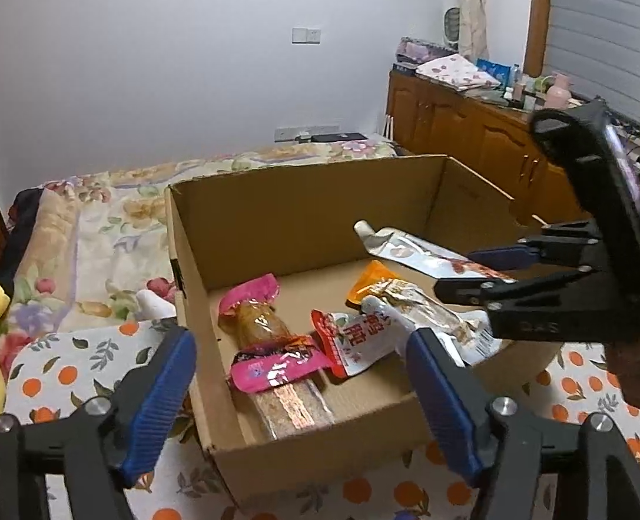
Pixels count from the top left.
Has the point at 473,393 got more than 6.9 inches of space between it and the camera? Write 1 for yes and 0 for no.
0
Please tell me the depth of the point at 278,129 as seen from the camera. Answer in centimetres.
205.7 centimetres
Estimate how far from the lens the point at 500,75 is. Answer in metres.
1.604 metres
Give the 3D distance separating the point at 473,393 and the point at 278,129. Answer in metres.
2.154 metres
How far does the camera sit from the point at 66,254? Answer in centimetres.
69.9 centimetres
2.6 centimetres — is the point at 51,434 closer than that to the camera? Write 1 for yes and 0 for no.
0
